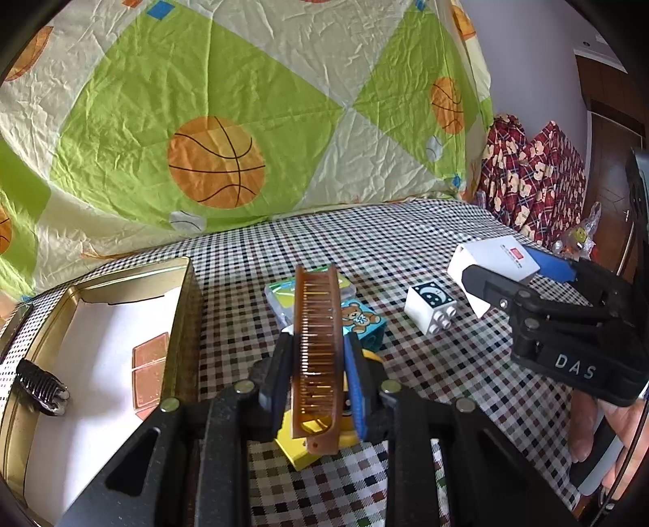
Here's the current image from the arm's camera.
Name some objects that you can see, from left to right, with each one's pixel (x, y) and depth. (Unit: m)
- brown rectangular compact: [149, 357], 0.159 m
- clear plastic case: [280, 294], 0.226 m
- yellow toy block: [295, 450], 0.105 m
- teal bear block: [369, 326], 0.179 m
- white panda block: [432, 310], 0.192 m

